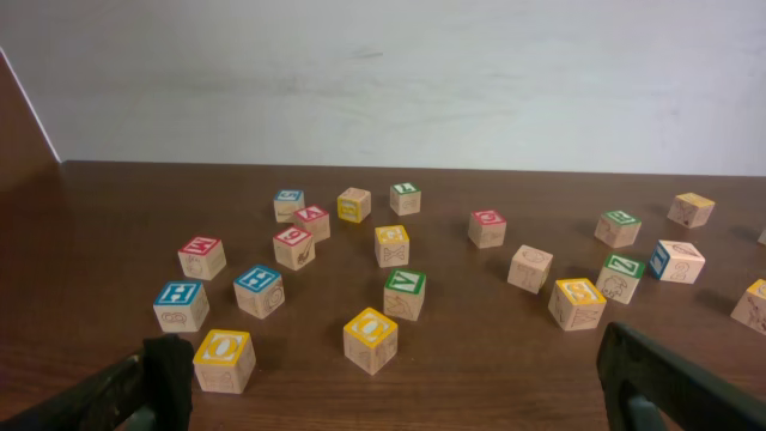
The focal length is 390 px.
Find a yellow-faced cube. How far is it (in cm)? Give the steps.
Position in the image: (578, 301)
Opposite edges: (577, 279), (577, 329)
Size in the image = 329 - 279 = 50 px
Actual size ~ 4.3 cm
Depth = focal length * actual size / size in the image = 390 * 4.3 / 50 = 33.5 cm
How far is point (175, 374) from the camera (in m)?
0.082
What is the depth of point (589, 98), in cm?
57.1
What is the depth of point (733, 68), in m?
0.543
